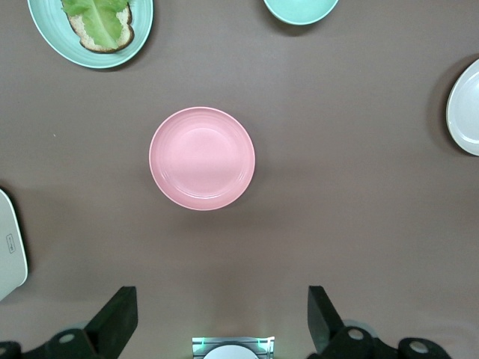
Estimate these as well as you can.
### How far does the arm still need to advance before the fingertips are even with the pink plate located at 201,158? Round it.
41 cm

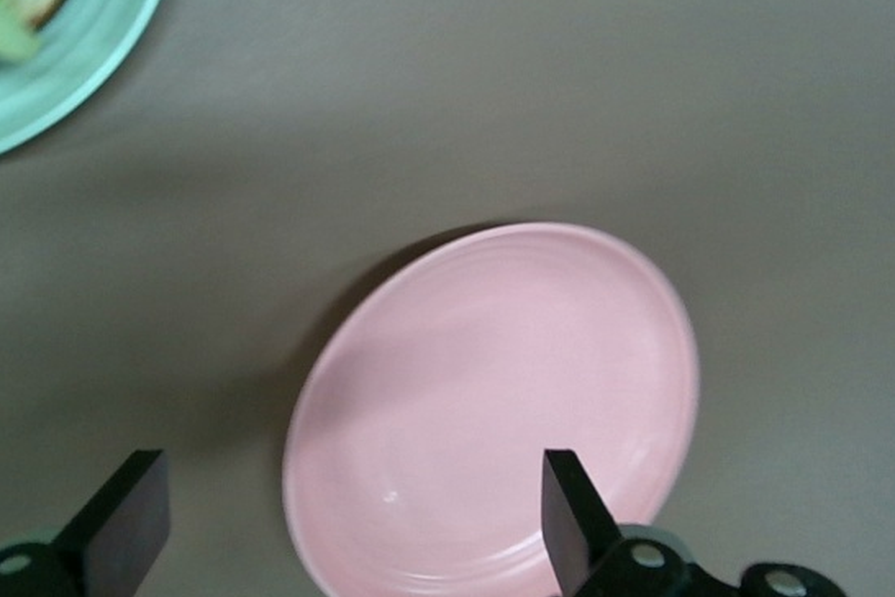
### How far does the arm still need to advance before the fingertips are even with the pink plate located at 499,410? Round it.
13 cm

